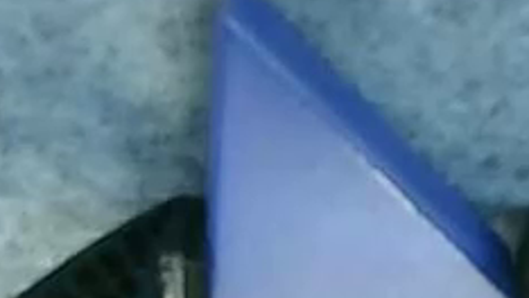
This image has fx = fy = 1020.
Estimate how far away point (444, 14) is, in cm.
10.1
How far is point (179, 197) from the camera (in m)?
0.114
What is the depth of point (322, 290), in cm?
11.0
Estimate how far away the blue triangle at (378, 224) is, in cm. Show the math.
True span ~ 3.1 cm
Opposite edges: (207, 219), (492, 228)
Span in pixels = sqrt((492 - 207)**2 + (228 - 219)**2) = 285 px
Depth = focal length * true span / span in pixels = 1020 * 3.1 / 285 = 11.1 cm
